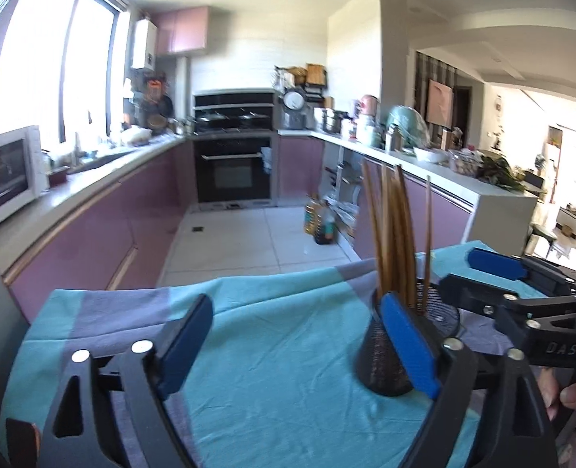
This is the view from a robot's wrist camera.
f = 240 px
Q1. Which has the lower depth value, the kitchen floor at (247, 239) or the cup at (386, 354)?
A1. The cup

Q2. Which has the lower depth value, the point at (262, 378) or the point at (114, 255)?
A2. The point at (262, 378)

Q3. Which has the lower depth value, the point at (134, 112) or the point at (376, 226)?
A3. The point at (376, 226)

